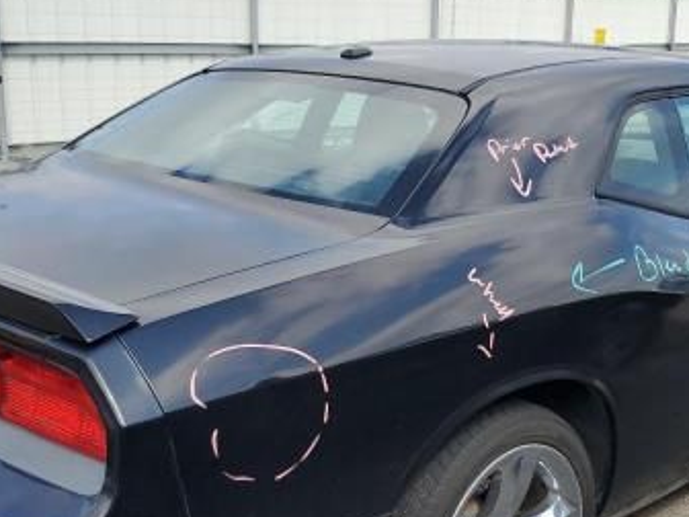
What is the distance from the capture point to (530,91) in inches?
114

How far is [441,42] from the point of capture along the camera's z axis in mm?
3657

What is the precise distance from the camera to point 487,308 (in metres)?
2.40

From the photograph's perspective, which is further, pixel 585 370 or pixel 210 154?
pixel 210 154

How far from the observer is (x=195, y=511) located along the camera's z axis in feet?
6.34

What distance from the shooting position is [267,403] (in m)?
2.01

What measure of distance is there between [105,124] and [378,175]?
138 centimetres

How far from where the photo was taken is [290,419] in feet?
6.72

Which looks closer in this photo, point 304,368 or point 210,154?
point 304,368

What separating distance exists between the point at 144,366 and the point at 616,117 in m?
1.67

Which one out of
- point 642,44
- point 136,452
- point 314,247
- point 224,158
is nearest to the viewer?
point 136,452

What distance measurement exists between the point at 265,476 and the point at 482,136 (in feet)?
3.72

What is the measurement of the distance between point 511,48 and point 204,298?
175 centimetres

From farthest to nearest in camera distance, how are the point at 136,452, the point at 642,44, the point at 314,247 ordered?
the point at 642,44 > the point at 314,247 > the point at 136,452

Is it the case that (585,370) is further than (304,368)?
Yes

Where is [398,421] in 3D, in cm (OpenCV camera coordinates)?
(11, 34, 223)

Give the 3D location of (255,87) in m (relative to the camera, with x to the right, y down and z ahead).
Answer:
(-0.28, -0.54, 3.43)

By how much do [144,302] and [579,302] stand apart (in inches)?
44.0

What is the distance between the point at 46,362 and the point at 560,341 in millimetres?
1225

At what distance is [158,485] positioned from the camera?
188cm

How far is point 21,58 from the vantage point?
10.2 meters

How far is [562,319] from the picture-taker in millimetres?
2567

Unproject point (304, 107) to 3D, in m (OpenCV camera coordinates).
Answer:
(-0.12, -0.44, 3.18)
